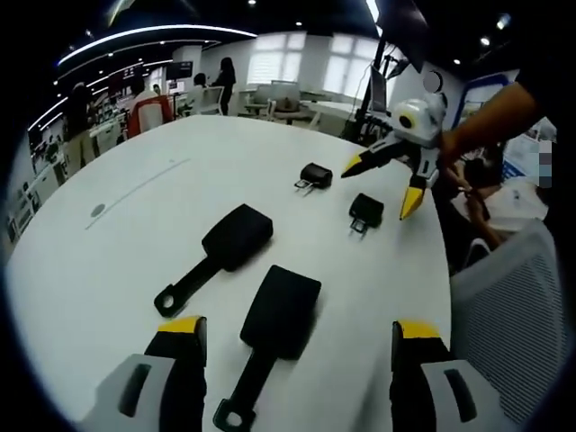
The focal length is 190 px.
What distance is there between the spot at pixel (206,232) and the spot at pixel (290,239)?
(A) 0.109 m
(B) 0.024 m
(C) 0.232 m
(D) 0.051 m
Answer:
(A)
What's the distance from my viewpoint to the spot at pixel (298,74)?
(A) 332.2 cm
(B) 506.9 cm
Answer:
(A)
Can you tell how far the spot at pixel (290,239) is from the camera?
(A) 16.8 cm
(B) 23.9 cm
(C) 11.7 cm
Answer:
(B)
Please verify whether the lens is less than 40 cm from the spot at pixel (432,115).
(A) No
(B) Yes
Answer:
(B)
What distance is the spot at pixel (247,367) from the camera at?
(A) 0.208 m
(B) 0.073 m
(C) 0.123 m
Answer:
(C)
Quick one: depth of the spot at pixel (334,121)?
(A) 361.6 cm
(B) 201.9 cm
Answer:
(B)
